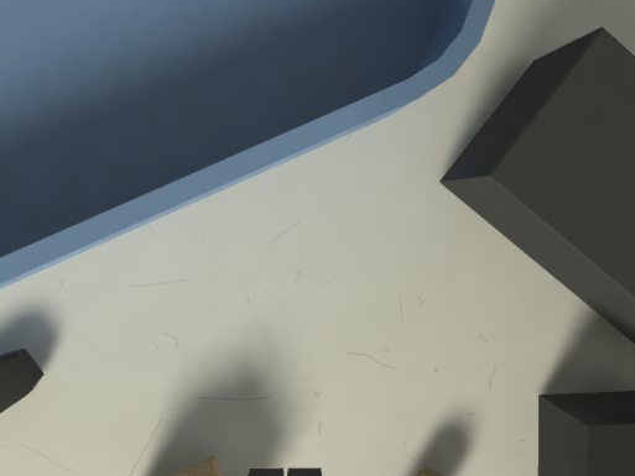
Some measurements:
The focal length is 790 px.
Camera-to-block at (623, 466) range?
[A] 9.0 cm [B] 17.8 cm [C] 12.7 cm [D] 25.0 cm
=> D
Depth to pixel (391, 124), please.
[A] 13.9 cm [B] 28.2 cm
=> B
Estimate the camera's range to pixel (321, 320).
[A] 28.2 cm [B] 109.8 cm [C] 55.7 cm
=> A
Compute the norm of the vector from the block at (623, 466) to pixel (321, 320).
[A] 18.5 cm [B] 11.2 cm
=> B
distance from camera to pixel (433, 160)?
[A] 48.9 cm [B] 28.4 cm [C] 9.6 cm [D] 16.5 cm
=> B
